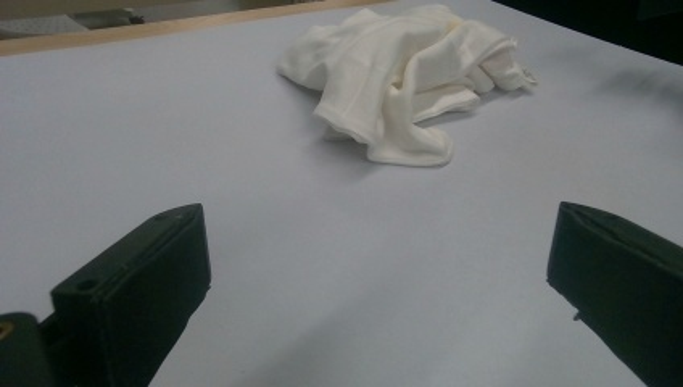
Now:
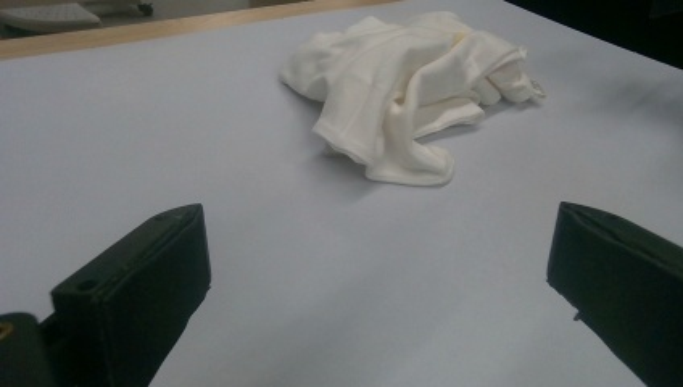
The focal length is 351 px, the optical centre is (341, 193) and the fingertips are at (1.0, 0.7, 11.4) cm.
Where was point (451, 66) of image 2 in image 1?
[446, 52]
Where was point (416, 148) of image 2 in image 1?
[416, 130]
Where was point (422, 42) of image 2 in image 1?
[418, 28]
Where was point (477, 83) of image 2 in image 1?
[471, 70]
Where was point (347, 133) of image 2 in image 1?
[348, 113]
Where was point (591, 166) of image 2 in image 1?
[586, 150]
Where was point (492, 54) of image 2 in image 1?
[484, 41]
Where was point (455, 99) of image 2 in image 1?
[450, 86]
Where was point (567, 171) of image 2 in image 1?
[562, 154]
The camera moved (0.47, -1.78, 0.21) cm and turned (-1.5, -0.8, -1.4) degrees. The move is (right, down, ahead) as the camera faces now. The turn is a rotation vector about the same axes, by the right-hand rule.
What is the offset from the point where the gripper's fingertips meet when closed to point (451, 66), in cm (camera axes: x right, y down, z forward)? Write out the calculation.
Same point in image 1: (446, 52)
Lens distortion: small
With the camera's turn undone = (446, 52) rotated by (1.5, 0.8, 1.4) degrees = (456, 43)
Disparity in y = 43 - 66 = -23 px
Pixels from centre = 43 - 193 = -150 px
Depth = (focal length * move down - pixels from centre * move ahead) / disparity = (351 * (-1.78) - (-150) * 0.21) / (-23) = (-624.78 - (-31.5)) / (-23) = -593.28 / (-23) = 25.8 cm
Right of the camera = (x - centre x) * depth / focal length = (451 - 341) * 25.8 / 351 = 8.1 cm
Down from the camera = (y - centre y) * depth / focal length = (66 - 193) * 25.8 / 351 = -9.3 cm
From the fingertips = (right, down, depth) - fingertips = (8.1, -9.3, 25.8) - (1.0, 0.7, 11.4) = (7.1, -10.0, 14.4) cm
Would the fingertips close on that exact spot? no
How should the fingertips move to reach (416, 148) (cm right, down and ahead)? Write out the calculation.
Same point in image 1: (416, 130)
Lens distortion: small
With the camera's turn undone = (416, 130) rotated by (1.5, 0.8, 1.4) degrees = (423, 122)
Disparity in y = 122 - 148 = -26 px
Pixels from centre = 122 - 193 = -71 px
Depth = (focal length * move down - pixels from centre * move ahead) / disparity = (351 * (-1.78) - (-71) * 0.21) / (-26) = (-624.78 - (-14.91)) / (-26) = -609.87 / (-26) = 23.5 cm
Right of the camera = (x - centre x) * depth / focal length = (416 - 341) * 23.5 / 351 = 5.0 cm
Down from the camera = (y - centre y) * depth / focal length = (148 - 193) * 23.5 / 351 = -3.0 cm
From the fingertips = (right, down, depth) - fingertips = (5.0, -3.0, 23.5) - (1.0, 0.7, 11.4) = (4.0, -3.7, 12.1) cm
Would the fingertips close on that exact spot? no
